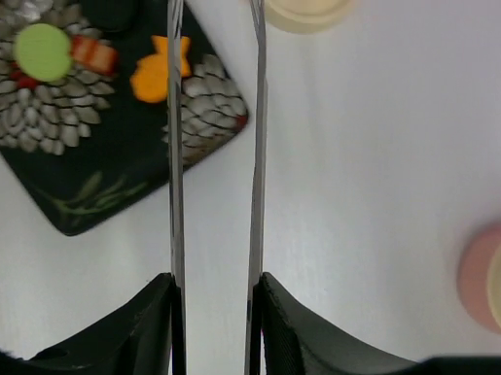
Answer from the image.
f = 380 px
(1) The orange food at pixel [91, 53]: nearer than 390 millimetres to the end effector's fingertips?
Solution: Yes.
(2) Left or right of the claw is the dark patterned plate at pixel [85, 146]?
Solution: Left.
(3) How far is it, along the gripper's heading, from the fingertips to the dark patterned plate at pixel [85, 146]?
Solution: 0.181 metres.
